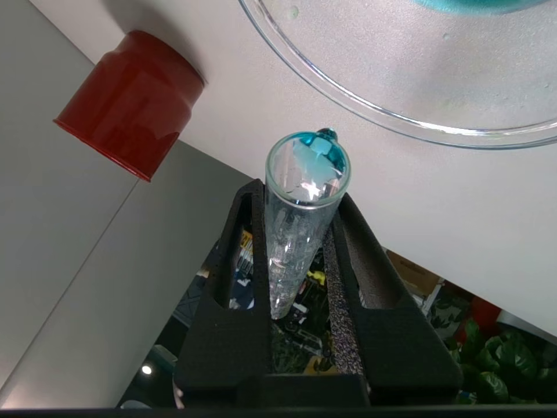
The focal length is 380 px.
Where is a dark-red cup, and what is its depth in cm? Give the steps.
Pixel: (124, 114)
Edge pixels: (100, 152), (169, 46)
Span in the image = sqrt((169 - 100)**2 + (152 - 46)**2) = 126 px
Real span ~ 9.1 cm
Depth = focal length * real span / span in the image = 380 * 9.1 / 126 = 27.4 cm
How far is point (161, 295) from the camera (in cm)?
87.3
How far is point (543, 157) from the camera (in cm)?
15.3
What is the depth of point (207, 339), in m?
0.076
